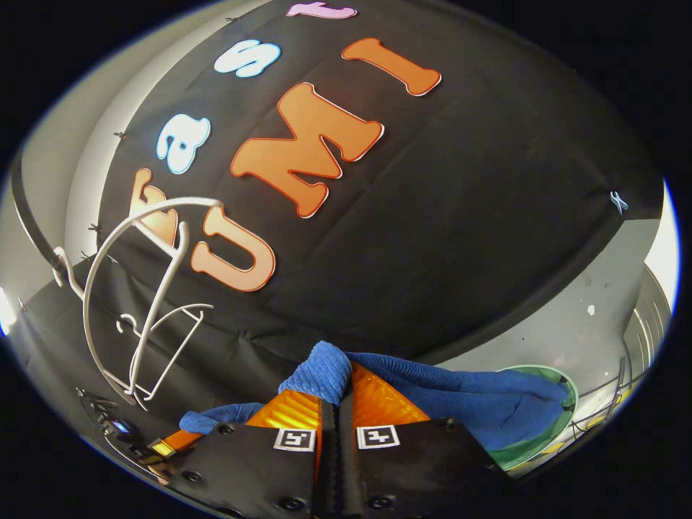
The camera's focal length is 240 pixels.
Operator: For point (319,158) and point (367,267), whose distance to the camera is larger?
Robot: point (367,267)
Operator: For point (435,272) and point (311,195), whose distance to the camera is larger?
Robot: point (435,272)
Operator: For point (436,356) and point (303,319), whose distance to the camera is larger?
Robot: point (436,356)
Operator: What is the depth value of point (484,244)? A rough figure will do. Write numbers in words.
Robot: seventy centimetres
